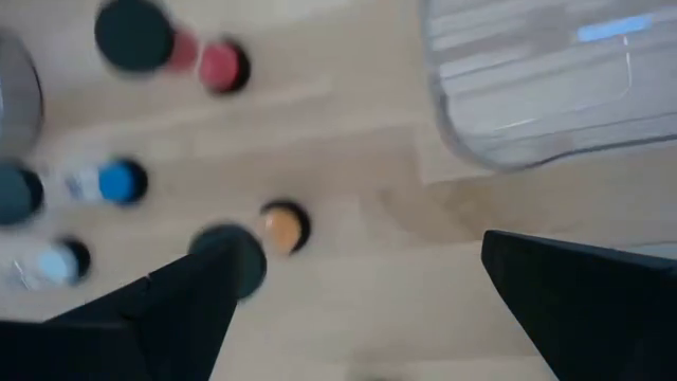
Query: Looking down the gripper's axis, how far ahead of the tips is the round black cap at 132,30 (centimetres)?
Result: 10.6
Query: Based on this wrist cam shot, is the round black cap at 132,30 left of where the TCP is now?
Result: yep
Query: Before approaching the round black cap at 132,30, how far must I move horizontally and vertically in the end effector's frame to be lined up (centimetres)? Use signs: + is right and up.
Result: (-12.1, 7.2)
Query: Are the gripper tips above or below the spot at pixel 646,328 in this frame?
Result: above
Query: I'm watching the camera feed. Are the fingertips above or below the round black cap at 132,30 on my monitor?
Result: below
